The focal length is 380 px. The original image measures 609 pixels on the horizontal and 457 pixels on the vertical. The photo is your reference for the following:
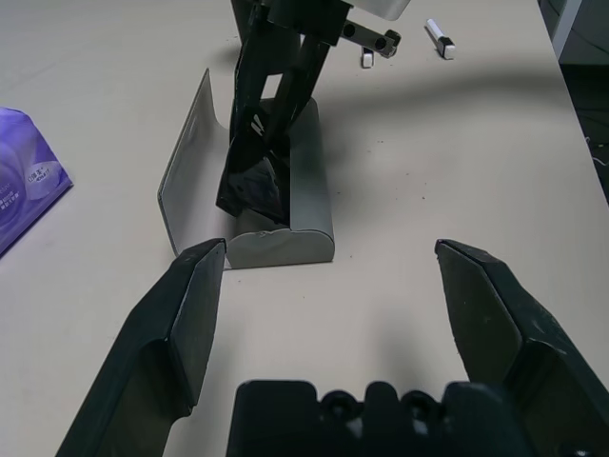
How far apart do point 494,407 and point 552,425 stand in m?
0.024

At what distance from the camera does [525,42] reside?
1.279 feet

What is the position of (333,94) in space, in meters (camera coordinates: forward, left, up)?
(0.342, -0.025, 0.122)

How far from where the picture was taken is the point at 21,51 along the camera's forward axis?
52.7cm

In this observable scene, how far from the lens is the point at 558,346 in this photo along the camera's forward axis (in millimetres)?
74

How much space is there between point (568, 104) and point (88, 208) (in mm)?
366

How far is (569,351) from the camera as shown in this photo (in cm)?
7.3

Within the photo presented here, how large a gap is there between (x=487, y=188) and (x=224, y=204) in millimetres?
159

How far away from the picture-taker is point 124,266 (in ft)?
0.696

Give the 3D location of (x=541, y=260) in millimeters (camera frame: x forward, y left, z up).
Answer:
(187, -119, -16)

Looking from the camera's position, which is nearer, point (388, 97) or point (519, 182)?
point (519, 182)

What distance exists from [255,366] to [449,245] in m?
0.097

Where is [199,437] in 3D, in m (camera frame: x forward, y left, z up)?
(0.143, 0.041, -0.080)

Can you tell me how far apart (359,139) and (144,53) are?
35.0cm

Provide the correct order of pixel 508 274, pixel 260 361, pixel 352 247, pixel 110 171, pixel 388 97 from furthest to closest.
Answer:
pixel 388 97, pixel 110 171, pixel 352 247, pixel 260 361, pixel 508 274

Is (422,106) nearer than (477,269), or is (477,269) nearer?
(477,269)

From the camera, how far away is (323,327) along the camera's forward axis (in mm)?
172

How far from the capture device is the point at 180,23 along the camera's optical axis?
1.847ft

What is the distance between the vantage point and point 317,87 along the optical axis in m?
0.357

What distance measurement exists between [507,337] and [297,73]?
0.549ft

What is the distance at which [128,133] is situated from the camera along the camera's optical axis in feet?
1.069

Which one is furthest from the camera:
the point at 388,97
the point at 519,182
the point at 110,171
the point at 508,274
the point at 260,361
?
the point at 388,97

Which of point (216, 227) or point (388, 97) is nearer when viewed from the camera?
point (216, 227)
